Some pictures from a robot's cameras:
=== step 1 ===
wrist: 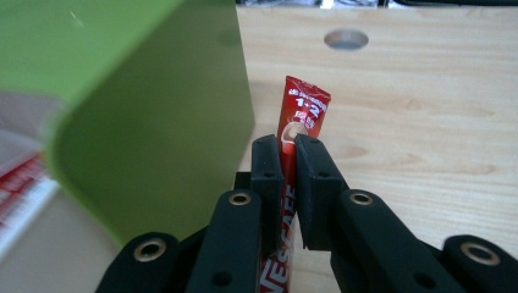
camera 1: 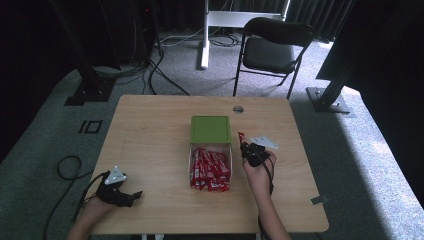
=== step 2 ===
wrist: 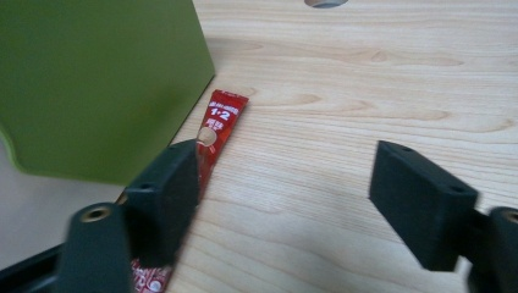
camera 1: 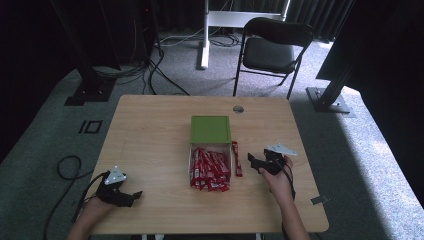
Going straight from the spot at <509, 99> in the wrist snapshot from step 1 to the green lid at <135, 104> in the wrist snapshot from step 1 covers 28 cm.
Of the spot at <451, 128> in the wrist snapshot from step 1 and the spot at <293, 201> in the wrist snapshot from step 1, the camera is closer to the spot at <293, 201> in the wrist snapshot from step 1.
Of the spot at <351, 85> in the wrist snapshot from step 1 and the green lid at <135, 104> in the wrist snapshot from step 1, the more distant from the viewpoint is the spot at <351, 85> in the wrist snapshot from step 1.
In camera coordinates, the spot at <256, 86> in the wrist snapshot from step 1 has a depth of 27 cm.
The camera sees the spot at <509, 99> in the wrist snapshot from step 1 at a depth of 22 cm.
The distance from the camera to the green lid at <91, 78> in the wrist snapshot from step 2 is 13 cm.
